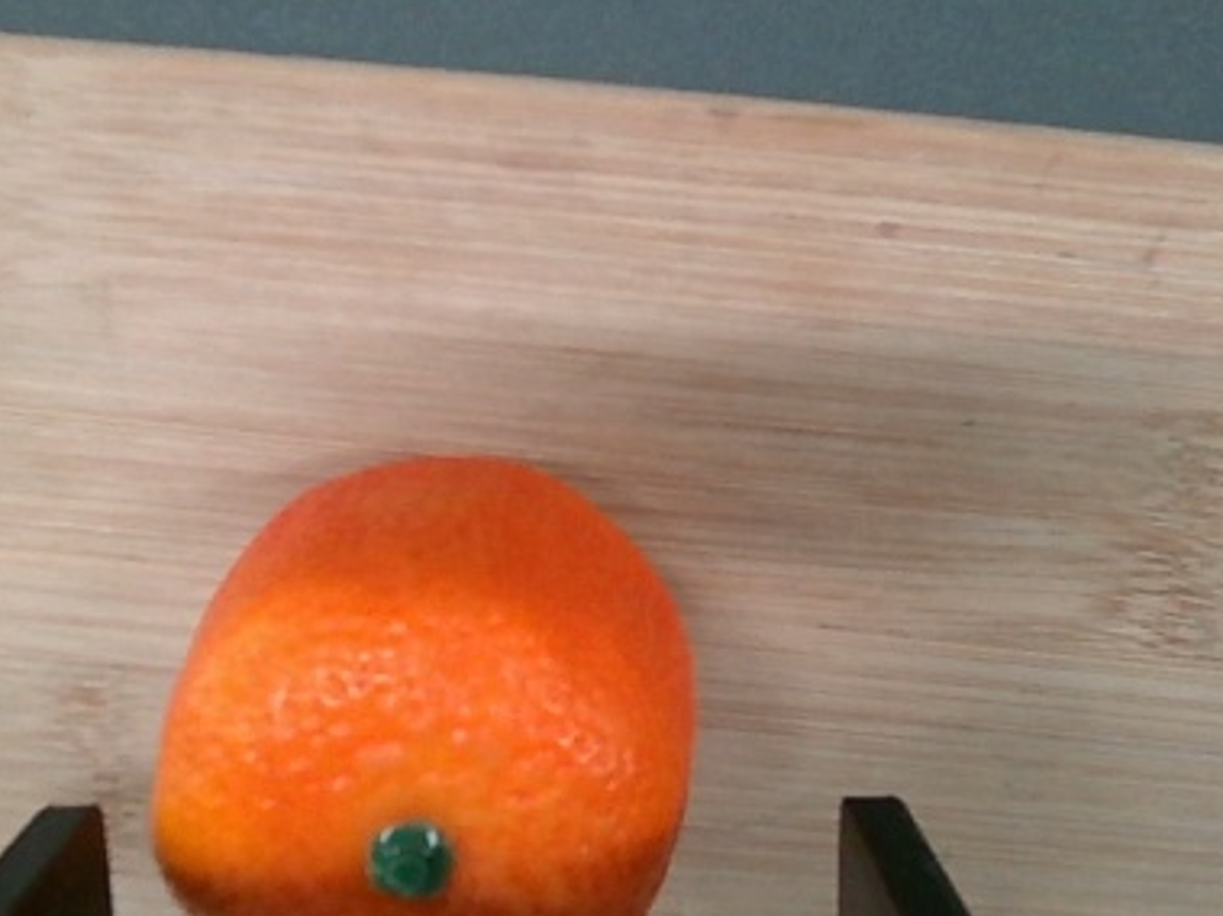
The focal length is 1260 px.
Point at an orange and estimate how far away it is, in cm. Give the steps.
Location: (424, 782)
Edges: (189, 665), (679, 828)
Span in pixels = √((679 − 189)² + (828 − 665)²) = 516 px
Physical span ≈ 5.9 cm
Depth = focal length × physical span / span in pixels = 1260 × 5.9 / 516 = 14.4 cm
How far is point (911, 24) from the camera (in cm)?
17.2
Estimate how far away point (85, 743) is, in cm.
19.5
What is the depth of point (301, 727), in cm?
13.2
